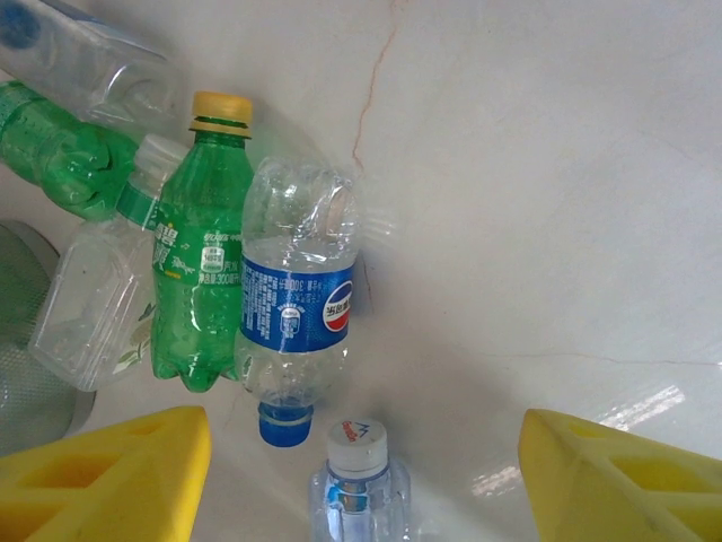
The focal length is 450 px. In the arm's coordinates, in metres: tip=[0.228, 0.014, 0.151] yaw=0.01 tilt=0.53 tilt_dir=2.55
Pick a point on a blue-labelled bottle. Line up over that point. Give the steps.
Blue-labelled bottle: pixel (299, 306)
Going straight down, the gripper lands at: (489, 295)
Offset right in the picture ≈ -0.076 m
Offset up in the picture ≈ -0.003 m
Picture right, in the arm's axes = (cos(yaw), sin(yaw)) = (cos(0.01), sin(0.01)) = (1.000, 0.010)
Picture up, in the arm's axes = (-sin(yaw), cos(yaw)) = (-0.010, 1.000)
Move = offset right × picture right + offset up × picture up = -0.076 × (1.000, 0.010) + (-0.003) × (-0.010, 1.000) = (-0.076, -0.004) m
New position = tip + move = (0.228, 0.014) + (-0.076, -0.004) = (0.152, 0.010) m
Distance to move = √((-0.076)² + (-0.004)²) = 0.076 m
Lined up before moving (within 0.02 m)? 0.076 ≥ 0.02, so no
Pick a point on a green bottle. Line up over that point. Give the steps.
Green bottle: pixel (201, 260)
Going straight down, the gripper lands at: (489, 295)
Offset right in the picture ≈ -0.132 m
Offset up in the picture ≈ 0.016 m
Picture right, in the arm's axes = (cos(yaw), sin(yaw)) = (cos(0.01), sin(0.01)) = (1.000, 0.010)
Picture up, in the arm's axes = (-sin(yaw), cos(yaw)) = (-0.010, 1.000)
Move = offset right × picture right + offset up × picture up = -0.132 × (1.000, 0.010) + 0.016 × (-0.010, 1.000) = (-0.132, 0.015) m
New position = tip + move = (0.228, 0.014) + (-0.132, 0.015) = (0.096, 0.029) m
Distance to move = √((-0.132)² + 0.015²) = 0.133 m
Lined up before moving (within 0.02 m)? 0.133 ≥ 0.02, so no
